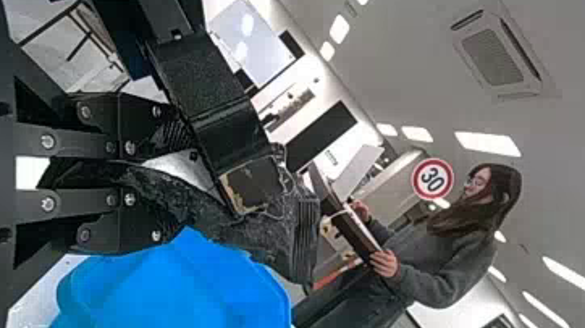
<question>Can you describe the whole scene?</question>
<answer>This is a tilted view of a bright indoor room with a white ceiling, several lights and a ceiling vent unit. A black gripper fills the left side, with a bright blue object below it. On the right, a person with long dark hair and a grey top is holding a flat, dark-edged object, near a round sign with a red border.</answer>
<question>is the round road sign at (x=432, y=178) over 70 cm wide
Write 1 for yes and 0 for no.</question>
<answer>0</answer>
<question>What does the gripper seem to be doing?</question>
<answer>It seems to be holding a dark object between its black jaws, above or beside a blue item.</answer>
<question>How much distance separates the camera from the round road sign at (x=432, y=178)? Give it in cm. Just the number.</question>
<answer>383</answer>
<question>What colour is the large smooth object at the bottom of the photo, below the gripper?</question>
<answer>It is bright blue.</answer>
